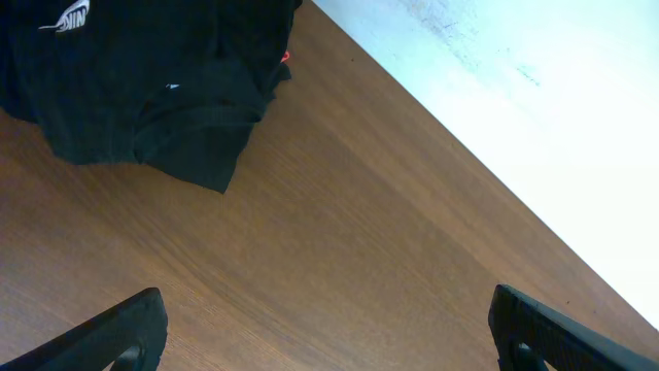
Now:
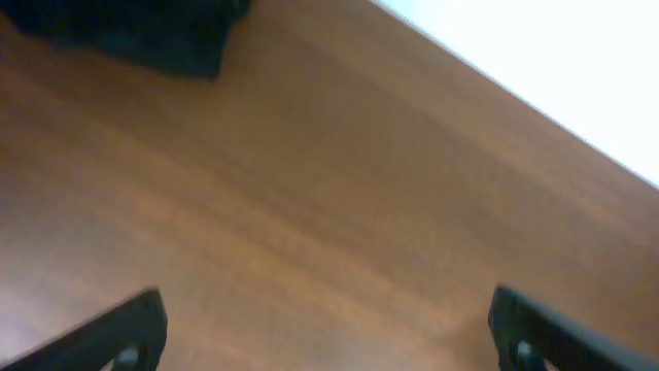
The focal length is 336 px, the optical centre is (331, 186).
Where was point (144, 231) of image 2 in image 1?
hidden
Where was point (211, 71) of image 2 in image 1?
[223, 185]
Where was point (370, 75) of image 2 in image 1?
[389, 182]
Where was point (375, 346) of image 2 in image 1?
out of view
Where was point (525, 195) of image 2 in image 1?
hidden
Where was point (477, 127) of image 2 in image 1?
[487, 246]
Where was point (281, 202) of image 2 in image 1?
[276, 322]
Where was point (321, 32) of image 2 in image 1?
[347, 127]
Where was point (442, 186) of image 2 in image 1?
[441, 309]
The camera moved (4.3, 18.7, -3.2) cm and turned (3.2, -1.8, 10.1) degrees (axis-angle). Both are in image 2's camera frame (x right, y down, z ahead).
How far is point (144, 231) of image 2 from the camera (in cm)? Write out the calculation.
Same point in image 1: hidden, so can't triangulate
Depth: about 40.1 cm
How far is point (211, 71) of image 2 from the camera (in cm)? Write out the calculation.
Same point in image 1: (223, 185)
Lens distortion: small
Without the rotation = (223, 185) rotated by (-3.2, 1.8, -10.1) degrees = (237, 222)
Shift in y = 222 - 71 = 151 px
Pixels from centre = 222 - 186 = 36 px
Depth = (focal length * move down - pixels from centre * move ahead) / shift = (336 * 18.7 - 36 * (-3.2)) / 151 = (6283.2 - (-115.2)) / 151 = 6398.4 / 151 = 42.4 cm
